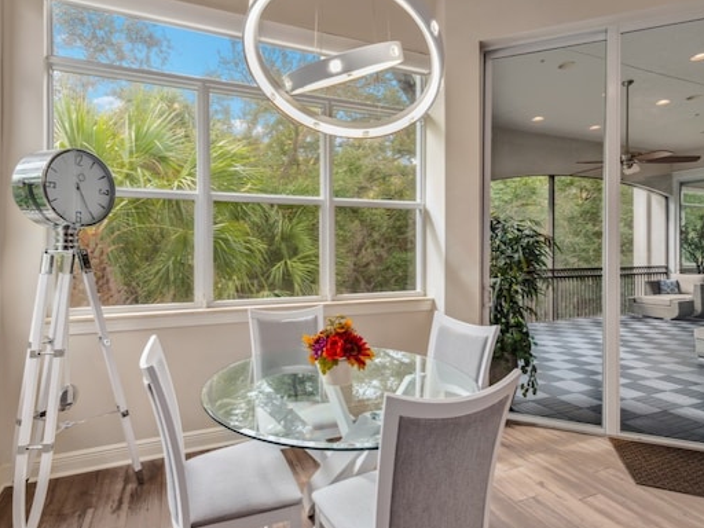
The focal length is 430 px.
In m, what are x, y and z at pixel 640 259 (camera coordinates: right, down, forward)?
(2.05, -0.04, 3.12)

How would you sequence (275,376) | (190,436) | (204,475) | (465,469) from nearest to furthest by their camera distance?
(465,469), (204,475), (275,376), (190,436)

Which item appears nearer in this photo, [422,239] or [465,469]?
[465,469]

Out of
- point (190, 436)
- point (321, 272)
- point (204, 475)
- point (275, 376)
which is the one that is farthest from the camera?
point (321, 272)

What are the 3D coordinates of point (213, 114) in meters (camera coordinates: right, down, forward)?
(-0.97, -1.04, 2.89)

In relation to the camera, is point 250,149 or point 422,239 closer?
point 250,149

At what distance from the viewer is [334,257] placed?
10.9 feet

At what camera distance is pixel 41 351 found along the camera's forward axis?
196cm

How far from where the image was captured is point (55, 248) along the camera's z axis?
209cm

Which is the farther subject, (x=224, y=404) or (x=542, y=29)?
(x=542, y=29)

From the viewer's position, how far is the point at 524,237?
338 cm

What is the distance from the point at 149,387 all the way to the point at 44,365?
1.20 m

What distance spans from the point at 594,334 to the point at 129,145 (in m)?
3.50

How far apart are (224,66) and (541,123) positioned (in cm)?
242

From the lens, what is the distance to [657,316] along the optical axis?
10.2 feet

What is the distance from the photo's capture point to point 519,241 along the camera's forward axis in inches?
133

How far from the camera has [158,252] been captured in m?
2.75

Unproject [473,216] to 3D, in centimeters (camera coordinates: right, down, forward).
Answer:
(94, -37, 334)

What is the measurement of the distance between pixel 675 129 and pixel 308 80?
9.08 feet

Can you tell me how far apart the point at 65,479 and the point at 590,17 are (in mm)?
4455

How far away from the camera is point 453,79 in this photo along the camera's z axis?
330 cm

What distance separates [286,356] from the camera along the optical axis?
2389 millimetres

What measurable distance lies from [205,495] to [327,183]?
7.49 feet
